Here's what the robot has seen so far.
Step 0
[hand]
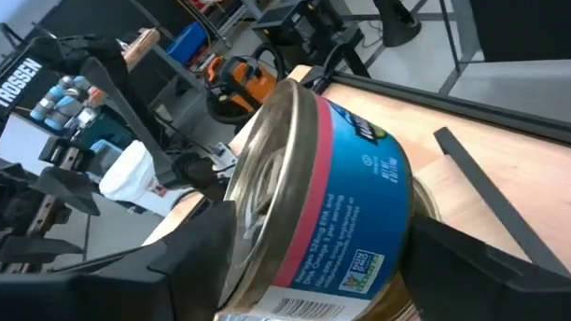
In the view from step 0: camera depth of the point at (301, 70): 0.8 metres.
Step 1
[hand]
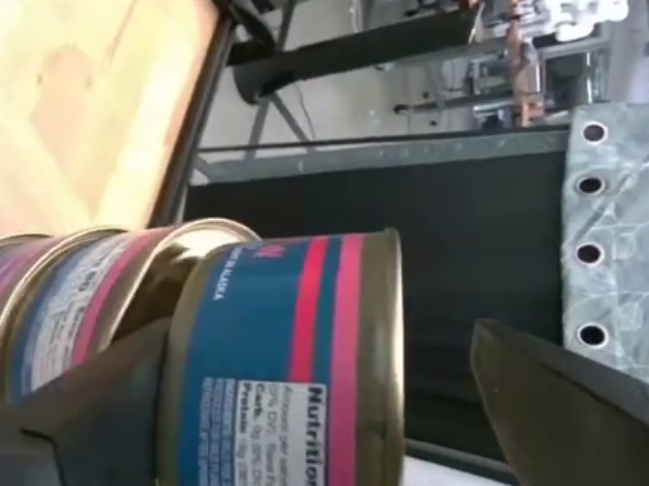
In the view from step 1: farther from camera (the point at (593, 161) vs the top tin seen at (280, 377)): The point at (593, 161).
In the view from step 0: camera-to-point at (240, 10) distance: 3.9 metres.
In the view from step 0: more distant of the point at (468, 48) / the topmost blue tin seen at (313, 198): The point at (468, 48).
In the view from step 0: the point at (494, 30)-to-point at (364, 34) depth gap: 1.0 metres.
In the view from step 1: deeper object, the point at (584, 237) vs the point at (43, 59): The point at (584, 237).
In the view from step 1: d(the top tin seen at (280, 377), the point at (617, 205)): 1.2 metres.
